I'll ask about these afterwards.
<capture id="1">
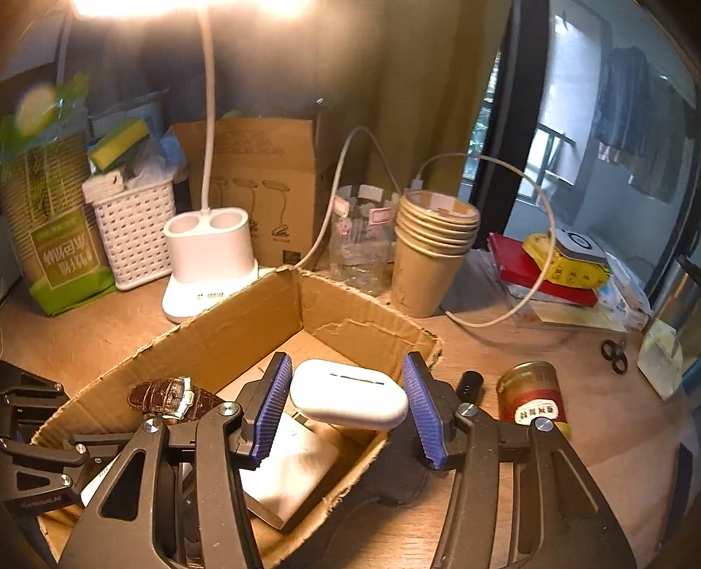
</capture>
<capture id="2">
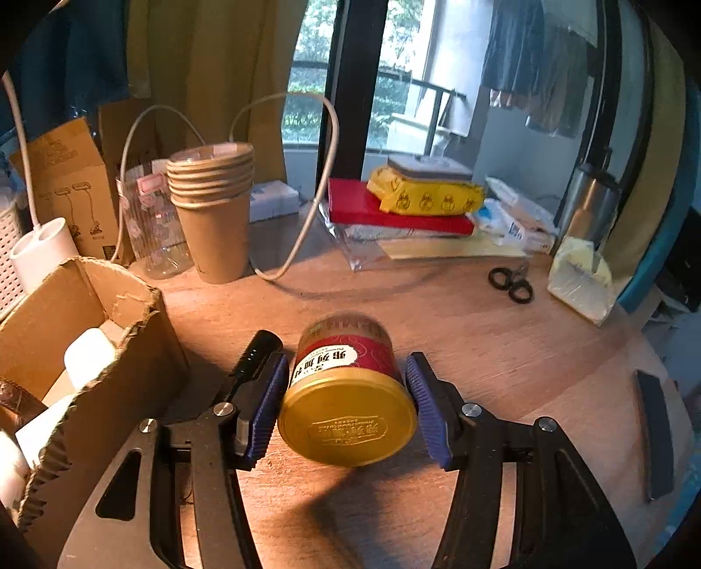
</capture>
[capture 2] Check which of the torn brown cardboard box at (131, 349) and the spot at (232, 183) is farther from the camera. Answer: The spot at (232, 183) is the more distant one.
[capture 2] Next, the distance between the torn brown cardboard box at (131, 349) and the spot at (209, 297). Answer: I'd say 12.2 cm.
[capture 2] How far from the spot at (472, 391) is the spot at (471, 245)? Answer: Close to 20.1 cm.
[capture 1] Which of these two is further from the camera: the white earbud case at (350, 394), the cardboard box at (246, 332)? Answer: The cardboard box, by depth.
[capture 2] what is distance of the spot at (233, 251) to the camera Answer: It's roughly 21.2 cm from the lens.
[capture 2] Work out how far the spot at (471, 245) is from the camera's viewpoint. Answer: Close to 30.8 cm.
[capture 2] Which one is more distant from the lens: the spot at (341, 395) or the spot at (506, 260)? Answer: The spot at (506, 260), by depth.
